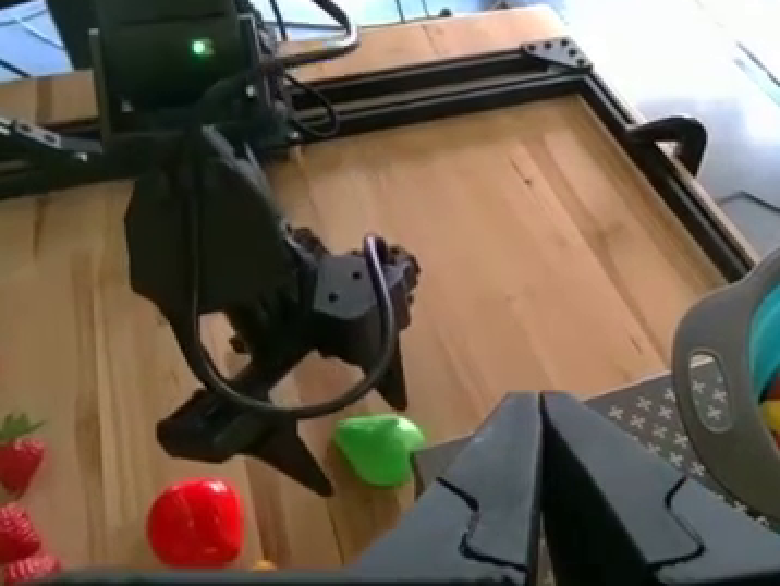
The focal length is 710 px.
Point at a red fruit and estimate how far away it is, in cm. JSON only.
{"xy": [197, 510], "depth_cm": 41.7}
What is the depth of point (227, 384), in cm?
34.5
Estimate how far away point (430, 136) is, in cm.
70.1
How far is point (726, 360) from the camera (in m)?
0.276
